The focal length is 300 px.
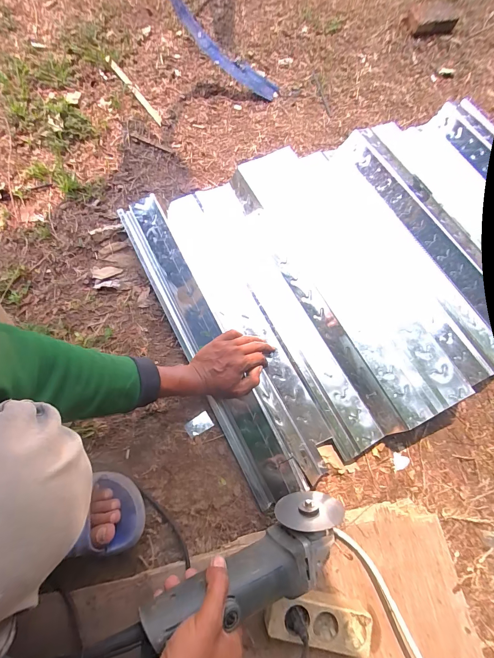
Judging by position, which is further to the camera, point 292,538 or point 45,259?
point 45,259

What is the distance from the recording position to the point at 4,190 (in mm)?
712

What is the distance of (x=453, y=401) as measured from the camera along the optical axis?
1.687ft

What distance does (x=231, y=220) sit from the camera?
0.699m

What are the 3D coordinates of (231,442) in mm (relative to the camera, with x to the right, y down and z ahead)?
(-27, 204, 546)

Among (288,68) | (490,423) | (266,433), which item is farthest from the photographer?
(288,68)

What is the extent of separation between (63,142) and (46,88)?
0.194 m

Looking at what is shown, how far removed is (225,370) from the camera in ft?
1.687

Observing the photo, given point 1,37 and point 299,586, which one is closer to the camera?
point 299,586

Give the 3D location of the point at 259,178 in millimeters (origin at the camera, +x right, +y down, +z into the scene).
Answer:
(28, -346, 696)

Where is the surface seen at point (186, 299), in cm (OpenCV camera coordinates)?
(-11.7, -5.7, 58.8)

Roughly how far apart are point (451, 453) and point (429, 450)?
43mm

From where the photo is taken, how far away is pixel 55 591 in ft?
1.517

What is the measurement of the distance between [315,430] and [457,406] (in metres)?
0.298

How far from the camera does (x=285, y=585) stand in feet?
1.241

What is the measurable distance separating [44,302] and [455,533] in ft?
2.940

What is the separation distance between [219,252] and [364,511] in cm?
60.8

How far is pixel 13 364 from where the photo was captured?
0.281 metres

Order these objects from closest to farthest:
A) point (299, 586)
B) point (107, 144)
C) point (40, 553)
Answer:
point (40, 553) < point (299, 586) < point (107, 144)

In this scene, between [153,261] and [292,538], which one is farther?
[153,261]

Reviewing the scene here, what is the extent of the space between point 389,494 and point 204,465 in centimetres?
34.0

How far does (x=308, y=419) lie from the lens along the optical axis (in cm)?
56.8

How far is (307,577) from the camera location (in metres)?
0.392
